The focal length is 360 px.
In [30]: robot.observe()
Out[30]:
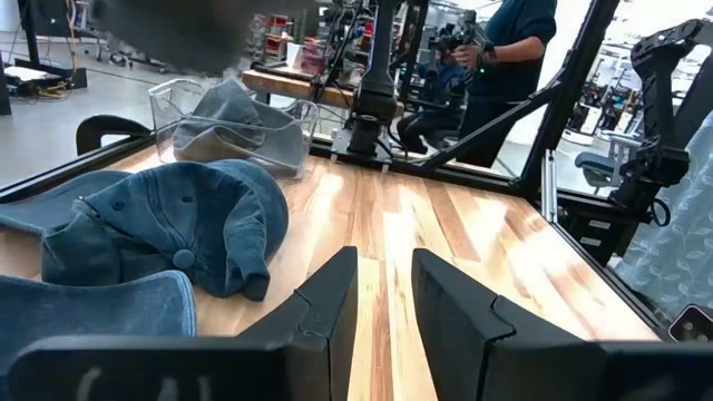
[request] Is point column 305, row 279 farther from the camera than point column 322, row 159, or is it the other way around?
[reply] point column 322, row 159
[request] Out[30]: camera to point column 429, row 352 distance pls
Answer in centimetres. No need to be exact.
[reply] around 9 cm
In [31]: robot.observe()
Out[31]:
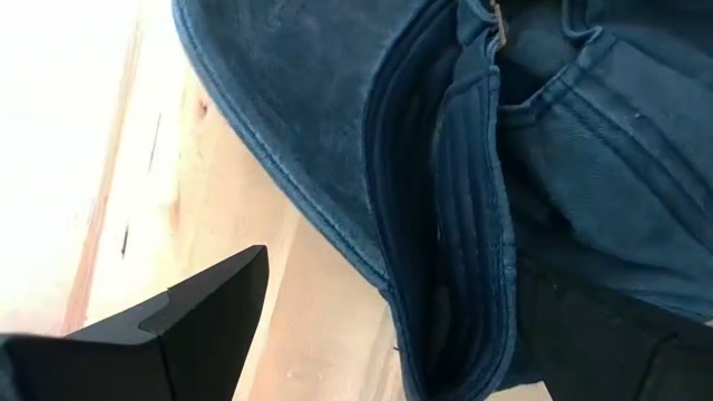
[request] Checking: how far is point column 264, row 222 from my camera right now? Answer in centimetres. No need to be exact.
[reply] around 16 cm
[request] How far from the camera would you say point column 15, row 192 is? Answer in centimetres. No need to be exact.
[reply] around 17 cm
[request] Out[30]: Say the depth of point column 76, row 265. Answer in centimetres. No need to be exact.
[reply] around 28 cm
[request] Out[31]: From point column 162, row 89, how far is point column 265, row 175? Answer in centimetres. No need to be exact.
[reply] around 6 cm
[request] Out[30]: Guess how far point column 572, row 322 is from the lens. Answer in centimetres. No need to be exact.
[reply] around 40 cm
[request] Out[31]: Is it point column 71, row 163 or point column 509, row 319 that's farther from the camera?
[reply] point column 71, row 163
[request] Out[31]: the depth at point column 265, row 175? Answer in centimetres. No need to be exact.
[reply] around 15 cm
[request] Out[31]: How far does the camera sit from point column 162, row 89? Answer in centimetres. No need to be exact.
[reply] around 16 cm
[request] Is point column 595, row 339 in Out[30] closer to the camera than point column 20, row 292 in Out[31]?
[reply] no
